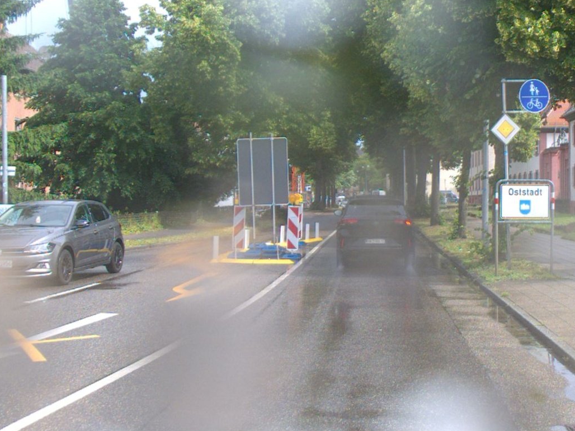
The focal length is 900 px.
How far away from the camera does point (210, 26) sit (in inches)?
1453

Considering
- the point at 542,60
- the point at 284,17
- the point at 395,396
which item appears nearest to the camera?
the point at 395,396

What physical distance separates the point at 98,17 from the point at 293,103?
1251 cm

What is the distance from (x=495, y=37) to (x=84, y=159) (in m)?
36.0

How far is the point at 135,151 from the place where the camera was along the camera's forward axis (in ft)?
162

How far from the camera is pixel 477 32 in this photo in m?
18.7

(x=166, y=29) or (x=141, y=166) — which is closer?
(x=166, y=29)

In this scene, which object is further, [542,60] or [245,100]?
[245,100]

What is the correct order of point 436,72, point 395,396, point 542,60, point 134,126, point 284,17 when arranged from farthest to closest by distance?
point 134,126, point 284,17, point 436,72, point 542,60, point 395,396

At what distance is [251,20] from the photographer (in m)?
37.9

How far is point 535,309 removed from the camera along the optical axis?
11897 mm

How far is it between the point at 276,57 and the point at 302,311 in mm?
19708

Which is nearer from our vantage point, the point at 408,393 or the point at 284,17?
the point at 408,393

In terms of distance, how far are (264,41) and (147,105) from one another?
1078 centimetres

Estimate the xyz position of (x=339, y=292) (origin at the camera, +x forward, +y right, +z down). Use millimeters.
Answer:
(19259, 1116, 1554)

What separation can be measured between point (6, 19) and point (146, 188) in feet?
72.2

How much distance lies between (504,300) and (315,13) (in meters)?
27.9

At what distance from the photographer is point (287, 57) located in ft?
131

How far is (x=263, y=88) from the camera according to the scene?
1530 inches

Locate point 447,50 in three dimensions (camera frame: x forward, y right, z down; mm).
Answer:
(17942, 3205, -3185)

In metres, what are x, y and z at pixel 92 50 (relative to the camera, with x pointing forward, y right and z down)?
(50.40, -10.54, -8.56)

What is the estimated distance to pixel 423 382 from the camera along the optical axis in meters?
7.67

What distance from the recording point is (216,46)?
1461 inches
